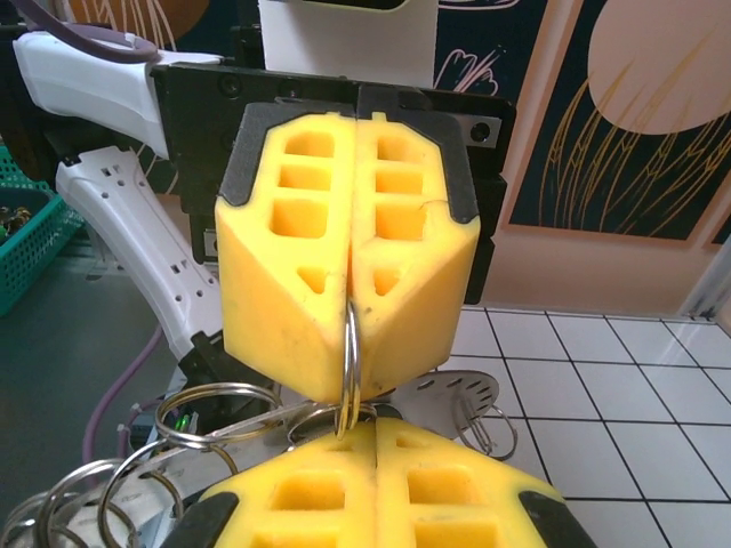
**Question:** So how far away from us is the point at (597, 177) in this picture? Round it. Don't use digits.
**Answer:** sixty-seven centimetres

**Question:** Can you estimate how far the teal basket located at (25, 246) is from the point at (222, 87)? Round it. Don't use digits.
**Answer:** sixty-two centimetres

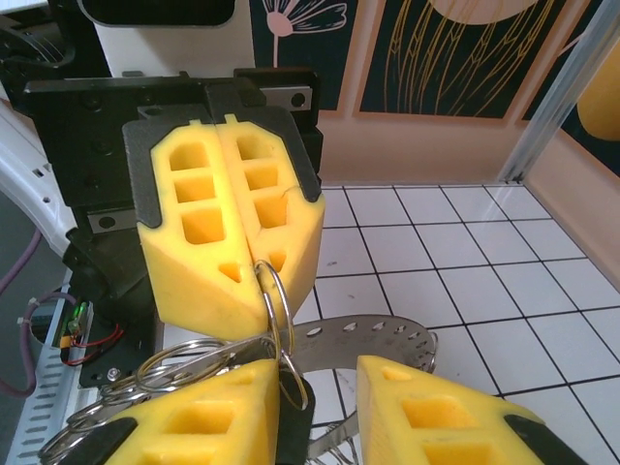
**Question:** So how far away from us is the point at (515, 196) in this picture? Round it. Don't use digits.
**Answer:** seventy-seven centimetres

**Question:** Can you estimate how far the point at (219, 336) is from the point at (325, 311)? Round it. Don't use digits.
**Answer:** forty-two centimetres

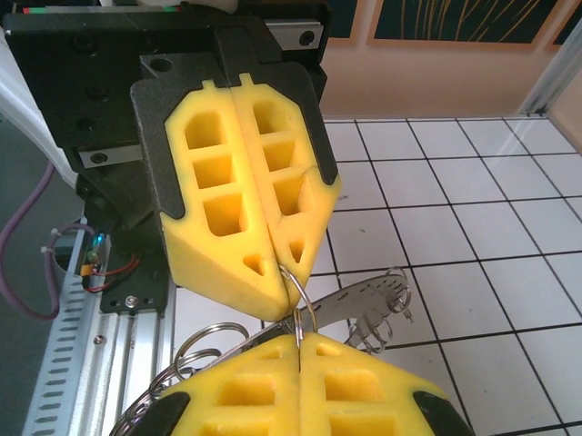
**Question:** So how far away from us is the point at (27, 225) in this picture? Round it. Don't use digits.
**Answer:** forty-six centimetres

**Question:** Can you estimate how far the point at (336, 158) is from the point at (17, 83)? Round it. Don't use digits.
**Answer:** forty-two centimetres

